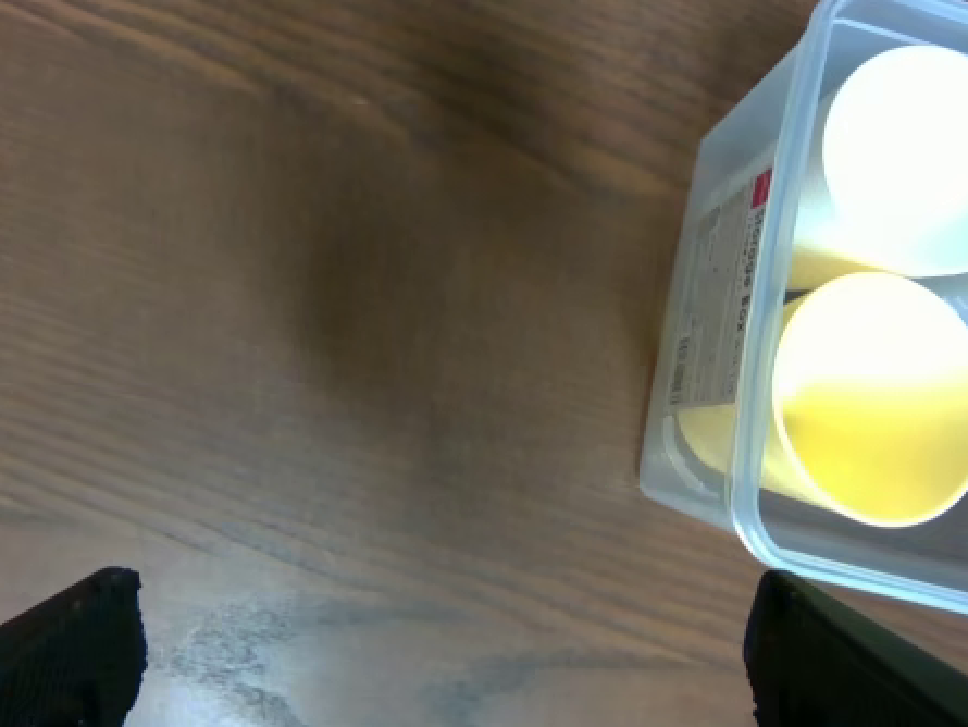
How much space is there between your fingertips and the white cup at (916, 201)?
221 millimeters
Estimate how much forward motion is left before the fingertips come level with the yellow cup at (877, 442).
135 millimeters
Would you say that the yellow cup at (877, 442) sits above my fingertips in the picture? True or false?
true
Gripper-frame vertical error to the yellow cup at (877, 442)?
down by 61 millimeters
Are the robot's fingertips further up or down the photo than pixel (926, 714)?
up
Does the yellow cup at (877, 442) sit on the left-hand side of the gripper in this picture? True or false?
false
